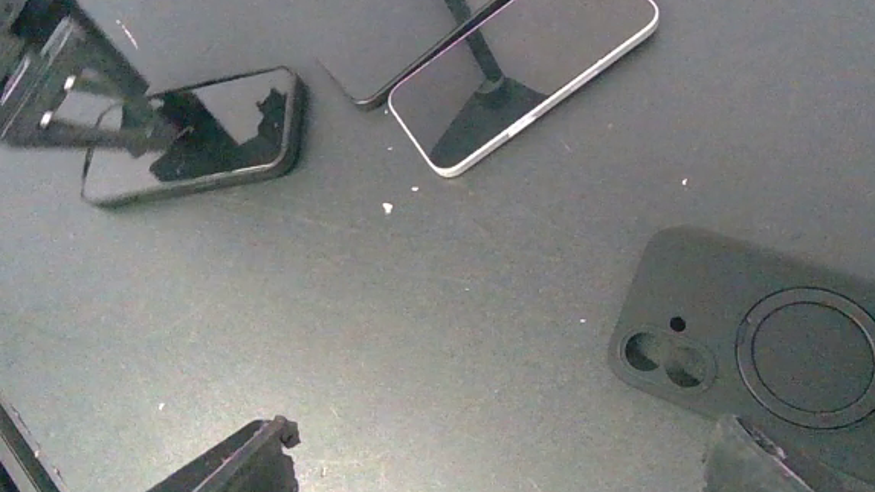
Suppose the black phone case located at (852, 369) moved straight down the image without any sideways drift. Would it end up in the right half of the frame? yes
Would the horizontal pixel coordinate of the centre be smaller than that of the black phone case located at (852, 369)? yes
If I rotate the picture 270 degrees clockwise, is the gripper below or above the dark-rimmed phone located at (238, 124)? above
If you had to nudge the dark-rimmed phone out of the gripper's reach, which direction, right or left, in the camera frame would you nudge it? left
